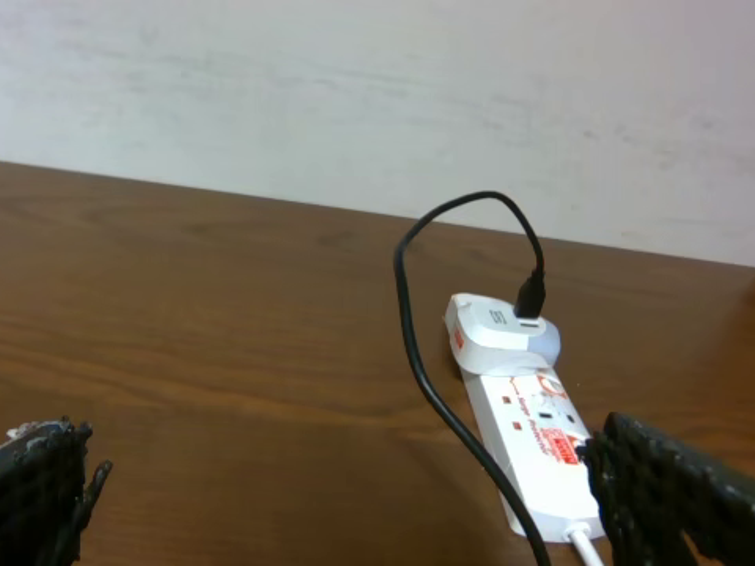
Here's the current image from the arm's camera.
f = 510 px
**From fingertips to the white adapter at <505, 346>, what's the distance?**
Approximately 0.267 m.

